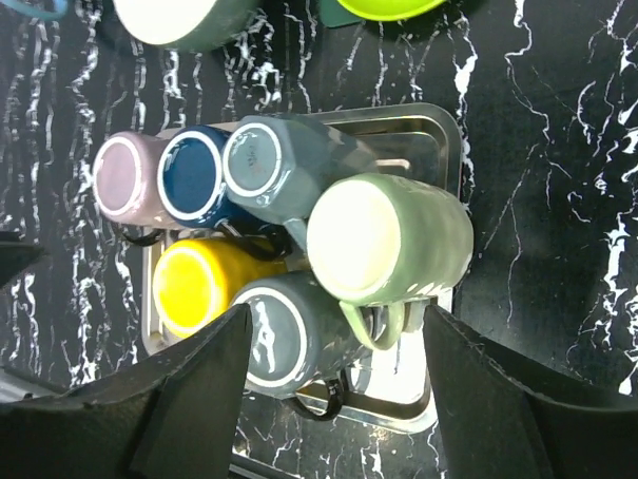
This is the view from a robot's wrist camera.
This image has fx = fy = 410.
If pixel rows were numbered from the bottom of the photo upward, which of the yellow mug seen at <200, 273> or the dark blue mug seen at <191, 179> would sit on a higher-numbered row? Answer: the dark blue mug
Would shoving the dark blue mug seen at <191, 179> rightward bring it closer to the middle of the picture? Answer: yes
Should a rope on the yellow mug seen at <200, 273> be pulled leftwards to centre it in the frame? Answer: no
